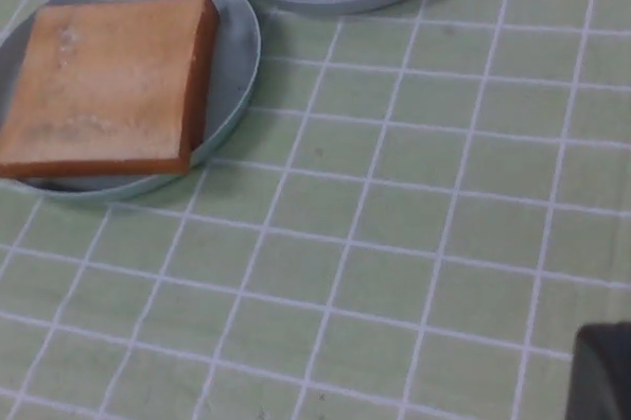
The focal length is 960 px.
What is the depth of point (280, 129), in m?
0.557
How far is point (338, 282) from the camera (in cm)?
48.6
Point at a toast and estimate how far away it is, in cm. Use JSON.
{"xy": [112, 79], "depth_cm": 55.6}
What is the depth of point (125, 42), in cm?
56.8
